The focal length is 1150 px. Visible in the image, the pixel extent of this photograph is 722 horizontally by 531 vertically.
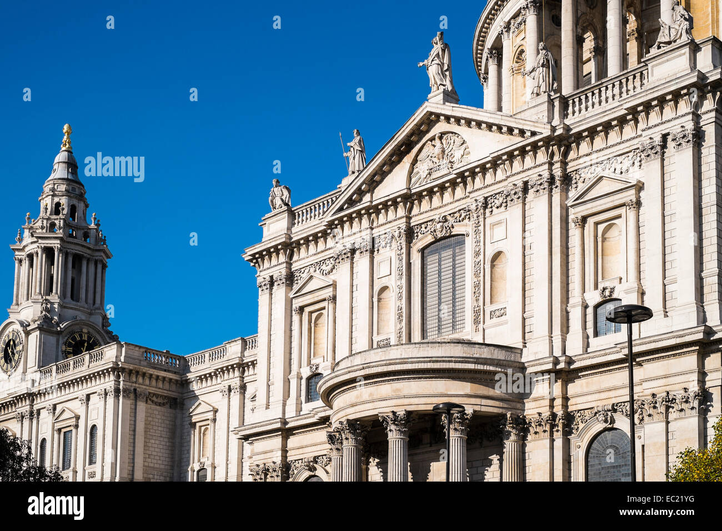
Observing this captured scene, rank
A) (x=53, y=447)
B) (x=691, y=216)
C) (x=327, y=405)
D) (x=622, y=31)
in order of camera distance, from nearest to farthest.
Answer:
(x=691, y=216) → (x=327, y=405) → (x=622, y=31) → (x=53, y=447)

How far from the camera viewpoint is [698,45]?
3881 centimetres

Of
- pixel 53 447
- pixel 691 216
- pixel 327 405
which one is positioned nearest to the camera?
pixel 691 216

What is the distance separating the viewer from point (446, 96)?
46312 millimetres

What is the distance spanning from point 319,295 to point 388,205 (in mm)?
5595

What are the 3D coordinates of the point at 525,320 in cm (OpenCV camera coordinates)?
(581, 196, 4088)

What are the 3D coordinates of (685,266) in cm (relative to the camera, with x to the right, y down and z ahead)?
(1030, 4, 3666)

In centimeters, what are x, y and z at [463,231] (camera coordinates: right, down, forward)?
(391, -128, 4409)

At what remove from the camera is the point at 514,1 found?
6053cm

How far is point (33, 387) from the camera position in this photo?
2886 inches

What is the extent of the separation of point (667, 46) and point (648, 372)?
443 inches

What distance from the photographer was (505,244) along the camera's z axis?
4222 cm

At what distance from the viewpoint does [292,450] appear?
48938 mm

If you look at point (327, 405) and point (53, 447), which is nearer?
point (327, 405)

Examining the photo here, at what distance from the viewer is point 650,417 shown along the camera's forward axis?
36.5 meters

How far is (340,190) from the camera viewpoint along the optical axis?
50.2m

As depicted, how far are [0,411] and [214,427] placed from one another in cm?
1900

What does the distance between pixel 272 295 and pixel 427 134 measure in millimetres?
10895

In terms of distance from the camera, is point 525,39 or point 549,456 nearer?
point 549,456

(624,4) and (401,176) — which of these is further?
(624,4)

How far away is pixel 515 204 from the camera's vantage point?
42.1 m

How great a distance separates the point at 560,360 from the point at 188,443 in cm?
3316

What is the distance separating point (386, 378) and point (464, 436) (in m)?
3.39
